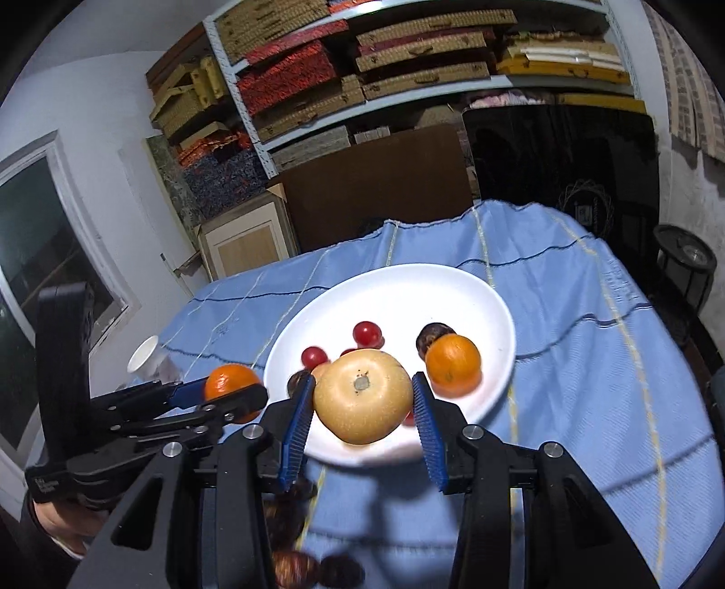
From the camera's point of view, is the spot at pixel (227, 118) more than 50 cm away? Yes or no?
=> Yes
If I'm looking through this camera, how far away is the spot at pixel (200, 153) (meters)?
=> 1.232
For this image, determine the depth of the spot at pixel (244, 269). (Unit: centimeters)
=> 140.6
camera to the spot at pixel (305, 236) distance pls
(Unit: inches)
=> 51.8
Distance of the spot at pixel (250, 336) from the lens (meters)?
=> 0.420
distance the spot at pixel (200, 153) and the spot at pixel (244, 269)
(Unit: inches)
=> 30.5
